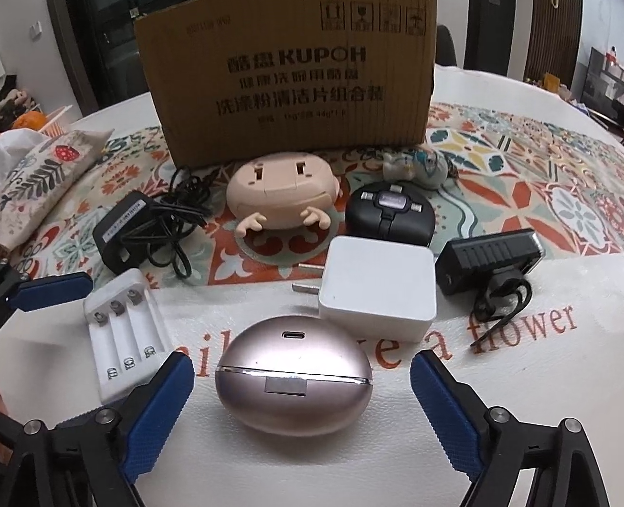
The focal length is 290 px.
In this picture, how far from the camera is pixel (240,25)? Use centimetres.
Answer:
In this image, the depth of pixel (240,25) is roughly 15.0 centimetres.
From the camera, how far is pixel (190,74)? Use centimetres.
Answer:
The estimated depth of pixel (190,74) from the camera is 17.2 centimetres.
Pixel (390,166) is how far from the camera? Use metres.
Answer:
The camera sees pixel (390,166) at a depth of 0.210 metres.
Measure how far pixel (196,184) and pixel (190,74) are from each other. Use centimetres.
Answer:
The distance separating pixel (196,184) and pixel (190,74) is roughly 8.7 centimetres.
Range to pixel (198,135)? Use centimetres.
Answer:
The z-distance from the camera to pixel (198,135) is 21.3 centimetres.
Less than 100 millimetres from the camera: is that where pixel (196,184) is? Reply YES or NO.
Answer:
NO
